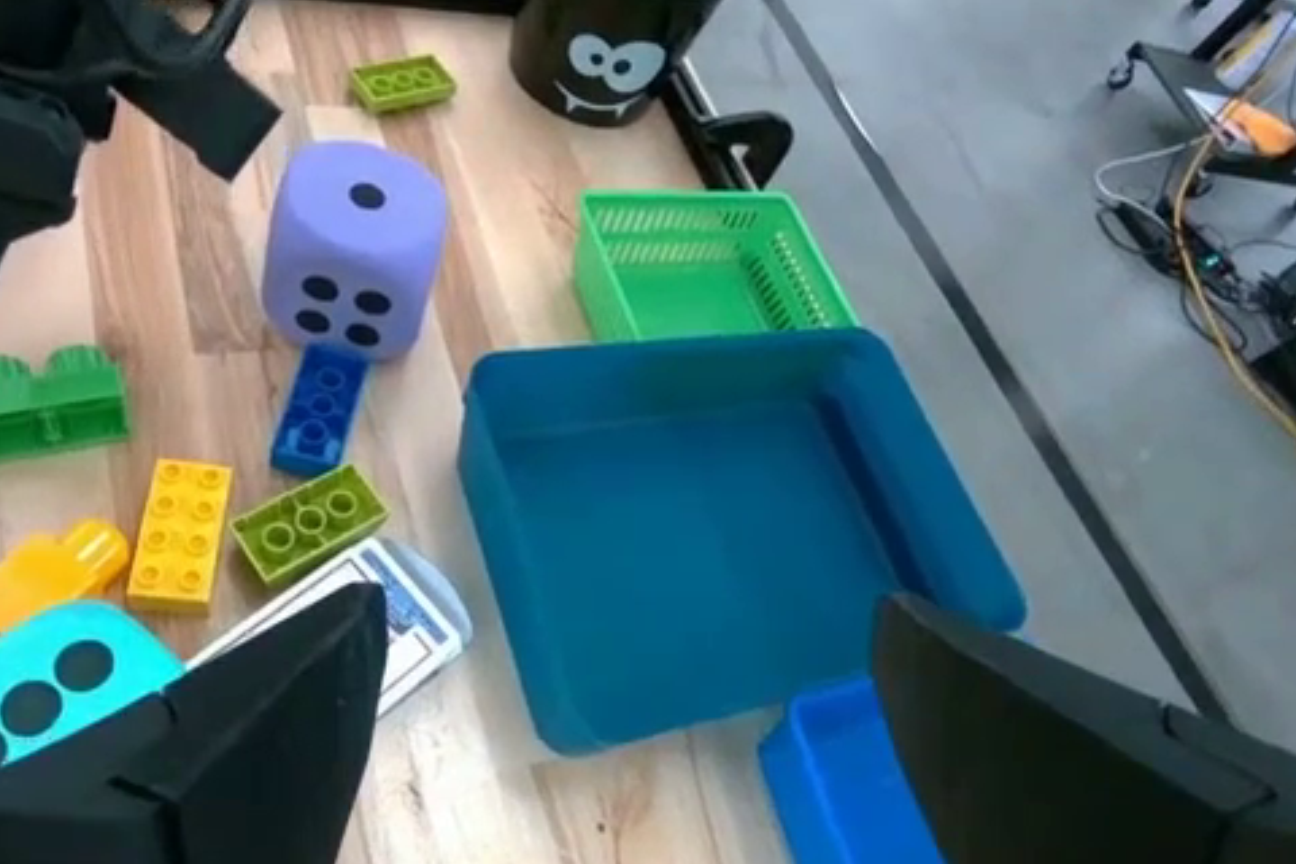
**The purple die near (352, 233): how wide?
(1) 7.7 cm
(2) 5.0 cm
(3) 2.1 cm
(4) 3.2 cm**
1

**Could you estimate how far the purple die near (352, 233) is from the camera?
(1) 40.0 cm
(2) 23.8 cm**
1

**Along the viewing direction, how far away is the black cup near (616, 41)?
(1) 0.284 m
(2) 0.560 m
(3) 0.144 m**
2

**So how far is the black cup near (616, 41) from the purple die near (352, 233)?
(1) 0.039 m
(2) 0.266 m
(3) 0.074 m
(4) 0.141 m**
2

